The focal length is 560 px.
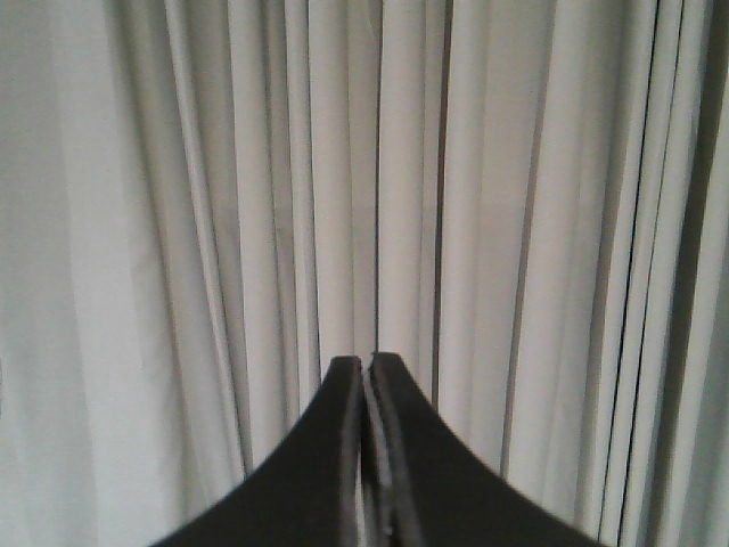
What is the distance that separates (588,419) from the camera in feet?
3.345

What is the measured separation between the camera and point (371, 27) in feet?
2.931

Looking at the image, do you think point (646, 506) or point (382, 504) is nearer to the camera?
point (382, 504)

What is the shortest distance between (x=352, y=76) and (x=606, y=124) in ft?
1.396

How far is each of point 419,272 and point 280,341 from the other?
0.950ft

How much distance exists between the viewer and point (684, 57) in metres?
0.885

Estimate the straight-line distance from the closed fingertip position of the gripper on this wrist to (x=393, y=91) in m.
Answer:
0.808

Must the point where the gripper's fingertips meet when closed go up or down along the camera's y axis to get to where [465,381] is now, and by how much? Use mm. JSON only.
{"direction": "down", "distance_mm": 199}

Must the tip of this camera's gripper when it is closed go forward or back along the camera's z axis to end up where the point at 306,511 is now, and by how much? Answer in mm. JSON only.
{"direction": "back", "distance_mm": 56}

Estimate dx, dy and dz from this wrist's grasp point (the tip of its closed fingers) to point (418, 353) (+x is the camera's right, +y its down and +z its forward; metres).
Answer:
(0.096, 0.155, 0.925)

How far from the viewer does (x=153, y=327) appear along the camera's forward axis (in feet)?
3.046

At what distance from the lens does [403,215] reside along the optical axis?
93.8 cm

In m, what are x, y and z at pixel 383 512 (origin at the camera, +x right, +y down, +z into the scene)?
(0.003, 0.041, 0.090)

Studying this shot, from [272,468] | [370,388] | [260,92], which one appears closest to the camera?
[272,468]

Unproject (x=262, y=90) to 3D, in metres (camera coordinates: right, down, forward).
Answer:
(-0.166, -0.260, 0.900)

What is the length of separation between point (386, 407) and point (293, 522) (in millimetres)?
33

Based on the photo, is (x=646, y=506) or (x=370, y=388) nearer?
(x=370, y=388)

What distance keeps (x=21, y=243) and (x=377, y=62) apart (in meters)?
0.630

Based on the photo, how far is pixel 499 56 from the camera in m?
0.904

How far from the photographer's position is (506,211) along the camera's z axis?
0.964m

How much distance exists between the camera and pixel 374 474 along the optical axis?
0.341ft

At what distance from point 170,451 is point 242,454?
0.510 feet

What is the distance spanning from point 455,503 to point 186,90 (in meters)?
0.896

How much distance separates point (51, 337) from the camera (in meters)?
0.932

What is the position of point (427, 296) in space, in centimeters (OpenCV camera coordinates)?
(11.0, 7.8, 101.8)

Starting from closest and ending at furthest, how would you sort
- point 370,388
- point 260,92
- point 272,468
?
point 272,468
point 370,388
point 260,92

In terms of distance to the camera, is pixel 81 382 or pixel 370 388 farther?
pixel 81 382
